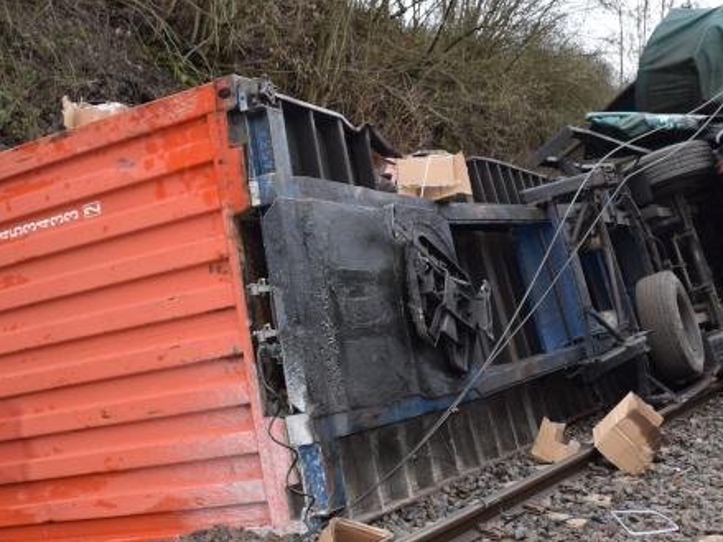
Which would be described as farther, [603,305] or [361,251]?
[603,305]

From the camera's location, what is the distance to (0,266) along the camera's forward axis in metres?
5.37

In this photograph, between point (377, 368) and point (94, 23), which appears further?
point (94, 23)

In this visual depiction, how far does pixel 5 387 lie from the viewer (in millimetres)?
5367

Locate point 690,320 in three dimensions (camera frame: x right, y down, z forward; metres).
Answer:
(2.98, 0.44, 7.75)

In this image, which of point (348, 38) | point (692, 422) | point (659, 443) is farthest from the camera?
point (348, 38)

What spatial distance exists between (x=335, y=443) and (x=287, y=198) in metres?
1.25

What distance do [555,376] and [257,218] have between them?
364cm

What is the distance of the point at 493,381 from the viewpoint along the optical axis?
18.2ft

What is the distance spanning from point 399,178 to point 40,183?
6.91 feet

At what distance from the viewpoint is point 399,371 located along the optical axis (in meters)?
4.95

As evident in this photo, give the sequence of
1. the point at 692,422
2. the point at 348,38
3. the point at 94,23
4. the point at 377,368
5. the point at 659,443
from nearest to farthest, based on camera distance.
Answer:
the point at 377,368, the point at 659,443, the point at 692,422, the point at 94,23, the point at 348,38

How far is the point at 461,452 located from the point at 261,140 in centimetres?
243

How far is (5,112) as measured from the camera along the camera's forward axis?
806 cm

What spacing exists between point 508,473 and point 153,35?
21.5 feet

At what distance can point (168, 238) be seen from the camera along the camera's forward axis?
4731 mm

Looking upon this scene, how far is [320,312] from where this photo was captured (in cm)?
455

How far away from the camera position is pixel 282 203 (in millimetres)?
4442

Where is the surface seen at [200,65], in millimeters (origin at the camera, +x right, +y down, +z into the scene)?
(-1802, -2320, 10313)

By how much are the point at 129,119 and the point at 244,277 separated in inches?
43.4

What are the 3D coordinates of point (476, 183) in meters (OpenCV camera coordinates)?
(0.95, -0.71, 7.23)

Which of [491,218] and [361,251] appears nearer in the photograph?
[361,251]

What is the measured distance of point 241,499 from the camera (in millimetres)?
4472
